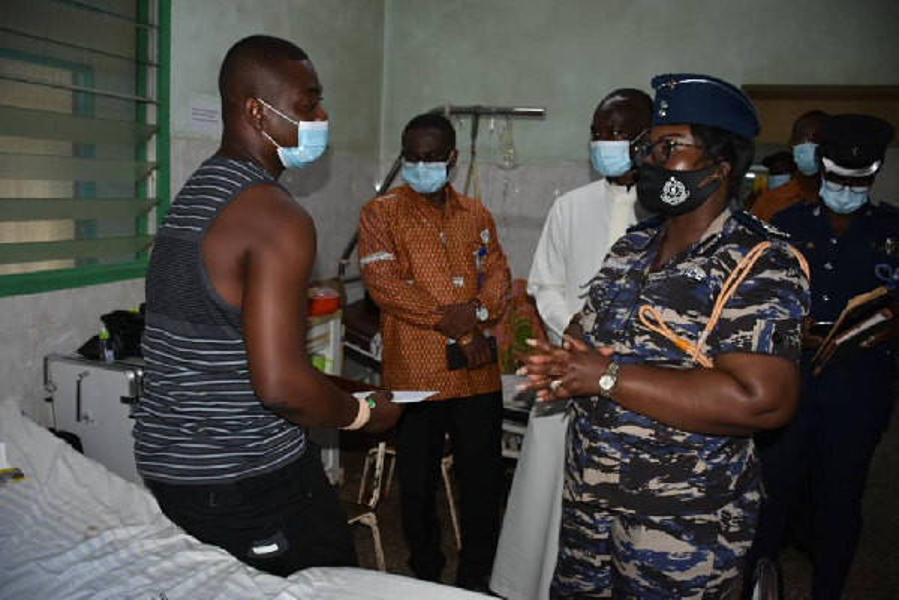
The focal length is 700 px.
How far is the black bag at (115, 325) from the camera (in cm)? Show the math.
Opposite edges: (77, 350), (141, 350)
Physical size ≈ 24.5 cm
Size in the image = 141 - 77 = 64 px
Depth = focal length × physical size / size in the image = 700 × 24.5 / 64 = 268.0 cm
